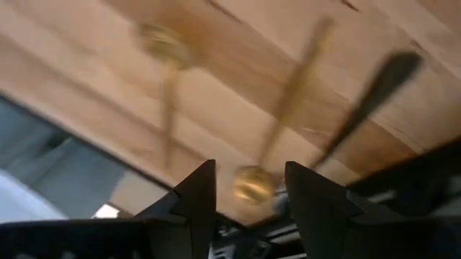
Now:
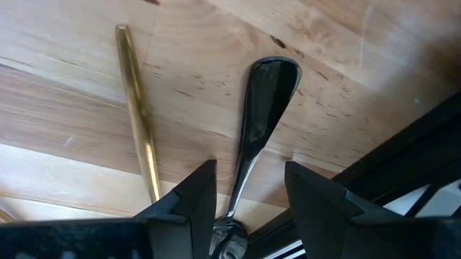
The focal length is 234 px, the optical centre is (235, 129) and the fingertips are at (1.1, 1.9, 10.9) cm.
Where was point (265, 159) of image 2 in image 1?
[367, 127]
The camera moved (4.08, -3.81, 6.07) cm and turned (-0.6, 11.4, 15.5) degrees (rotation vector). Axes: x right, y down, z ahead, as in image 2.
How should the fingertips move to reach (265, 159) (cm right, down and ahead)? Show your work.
In image 1: (367, 127)
Lens distortion: small
Without the rotation = (367, 127) rotated by (0.6, -11.4, -15.5) degrees = (307, 98)
Disparity in y = 98 - 159 = -61 px
Pixels from centre = 98 - 129 = -31 px
Depth = (focal length * move down - pixels from centre * move ahead) / disparity = (234 * (-3.81) - (-31) * 6.07) / (-61) = (-891.54 - (-188.17)) / (-61) = -703.37 / (-61) = 11.5 cm
Right of the camera = (x - centre x) * depth / focal length = (265 - 235) * 11.5 / 234 = 1.5 cm
Down from the camera = (y - centre y) * depth / focal length = (159 - 129) * 11.5 / 234 = 1.5 cm
Offset = (right, down, depth) - fingertips = (1.5, 1.5, 11.5) - (1.1, 1.9, 10.9) = (0.4, -0.4, 0.6) cm
Would closing now pinch that exact spot? maybe
